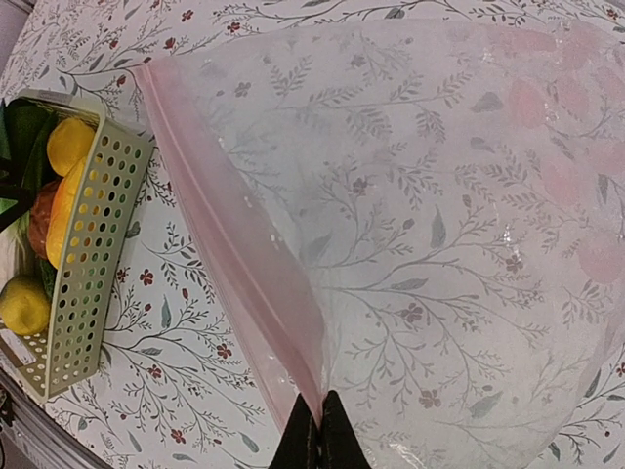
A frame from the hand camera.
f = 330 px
The 3D distance between the spot at pixel <176, 185> and the spot at pixel <82, 314> comes to 158 mm.
The camera sees the zip-top bag @ <440, 244> at a depth of 243 mm.
Seen from the camera, the spot at pixel <395, 383> lies at a depth of 243 mm.
In this photo, of the spot at pixel <290, 222> and the spot at pixel <81, 32>, the one closer to the camera is the spot at pixel <290, 222>.
Of the two, the spot at pixel <176, 185> and the spot at pixel <381, 271>, the one nearest the camera is the spot at pixel <381, 271>.
The z-distance from the camera to the spot at pixel <82, 314> is 262 mm.
The spot at pixel <256, 299> has a depth from the camera of 269 mm.
